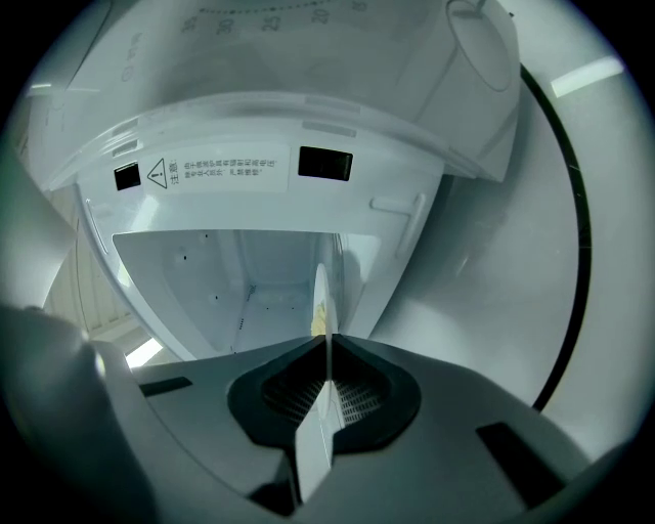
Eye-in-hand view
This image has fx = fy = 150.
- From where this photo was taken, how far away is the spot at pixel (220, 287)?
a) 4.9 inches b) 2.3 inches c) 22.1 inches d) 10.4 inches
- d
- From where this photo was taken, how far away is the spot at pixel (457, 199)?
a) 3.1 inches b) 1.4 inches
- a
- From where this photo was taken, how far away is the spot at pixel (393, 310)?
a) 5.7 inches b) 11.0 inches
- a
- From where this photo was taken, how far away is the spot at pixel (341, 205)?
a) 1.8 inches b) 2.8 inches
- b
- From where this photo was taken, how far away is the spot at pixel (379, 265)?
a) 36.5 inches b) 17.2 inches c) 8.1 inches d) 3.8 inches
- d
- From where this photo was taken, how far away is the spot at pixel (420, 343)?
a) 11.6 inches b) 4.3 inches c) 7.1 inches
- b
